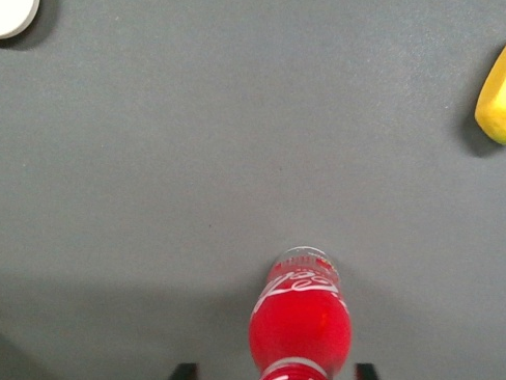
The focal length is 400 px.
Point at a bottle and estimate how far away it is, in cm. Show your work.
Location: (299, 323)
Endpoints: (252, 354), (347, 354)
Apparent span = 347 - 252 = 95 px
True span: about 4.4 cm
Depth = focal length * true span / apparent span = 400 * 4.4 / 95 = 18.5 cm
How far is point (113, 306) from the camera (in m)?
0.312
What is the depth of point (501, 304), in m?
0.305
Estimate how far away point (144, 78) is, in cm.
28.6
